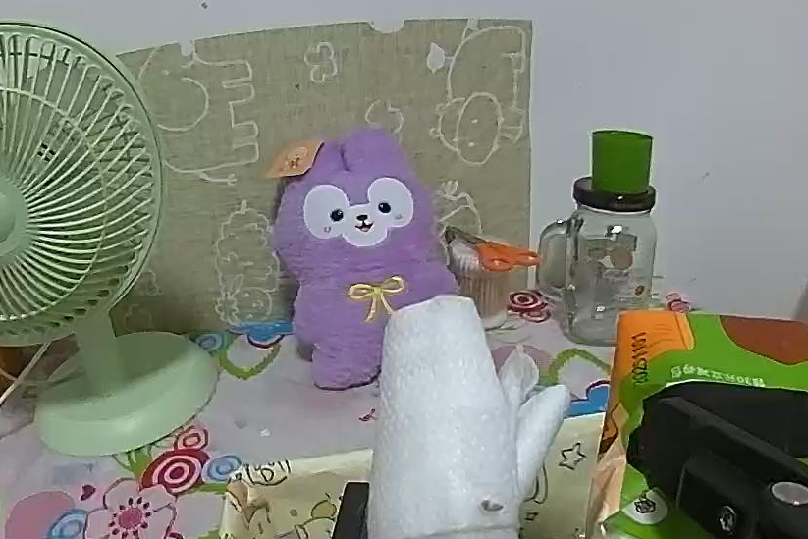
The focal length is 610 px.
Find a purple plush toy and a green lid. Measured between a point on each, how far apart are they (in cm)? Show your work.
Purple plush toy: pixel (351, 229), depth ≈ 47.5 cm
Green lid: pixel (623, 153), depth ≈ 45.2 cm
Offset in the image plane ≈ 22.7 cm
Depth offset = 47.5 - 45.2 = 2.3 cm
Distance = √(offset in the image plane² + depth offset²) = √(22.7² + 2.3²) = 22.8 cm
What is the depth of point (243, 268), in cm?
57.4
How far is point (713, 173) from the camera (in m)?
0.631
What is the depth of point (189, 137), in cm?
50.3
